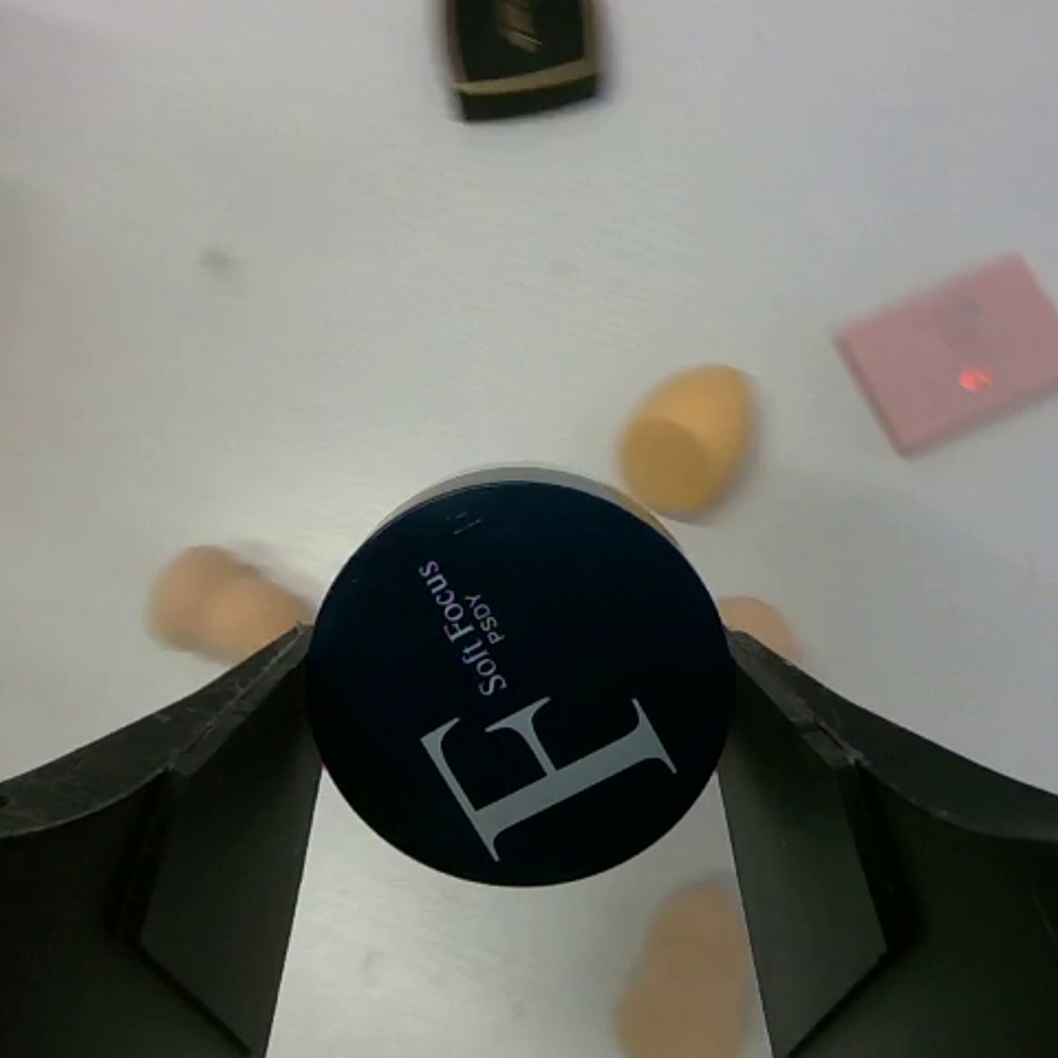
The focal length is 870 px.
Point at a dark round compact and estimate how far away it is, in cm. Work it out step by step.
Location: (521, 673)
Edges: (374, 535), (669, 830)
Size in pixels = √((669 - 374)² + (830 - 535)²) = 417 px
Actual size ≈ 6.2 cm
Depth = focal length · actual size / size in pixels = 870 · 6.2 / 417 = 12.9 cm
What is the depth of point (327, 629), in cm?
12.7
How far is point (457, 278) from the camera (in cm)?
33.9
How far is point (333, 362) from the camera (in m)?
0.337
